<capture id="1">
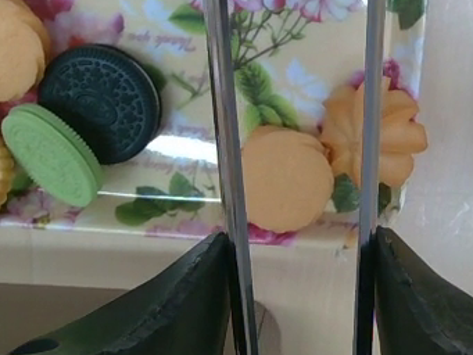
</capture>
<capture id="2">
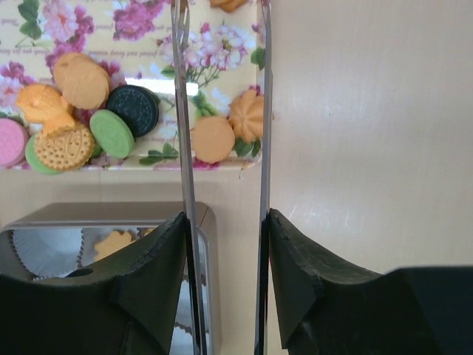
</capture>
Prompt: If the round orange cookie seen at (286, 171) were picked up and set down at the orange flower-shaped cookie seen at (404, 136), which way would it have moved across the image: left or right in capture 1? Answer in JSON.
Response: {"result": "right"}

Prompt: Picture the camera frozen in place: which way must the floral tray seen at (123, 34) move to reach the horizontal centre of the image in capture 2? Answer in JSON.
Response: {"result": "right"}

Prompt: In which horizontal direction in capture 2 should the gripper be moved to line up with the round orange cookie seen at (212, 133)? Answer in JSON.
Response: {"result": "left"}

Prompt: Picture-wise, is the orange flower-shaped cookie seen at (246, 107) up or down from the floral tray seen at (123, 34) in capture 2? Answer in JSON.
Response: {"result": "down"}

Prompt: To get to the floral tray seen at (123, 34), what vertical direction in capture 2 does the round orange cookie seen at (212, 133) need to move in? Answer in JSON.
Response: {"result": "up"}

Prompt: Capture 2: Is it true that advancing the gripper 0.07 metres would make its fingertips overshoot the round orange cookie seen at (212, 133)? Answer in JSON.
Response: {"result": false}

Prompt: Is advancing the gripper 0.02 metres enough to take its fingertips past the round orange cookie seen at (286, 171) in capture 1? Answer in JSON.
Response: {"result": false}

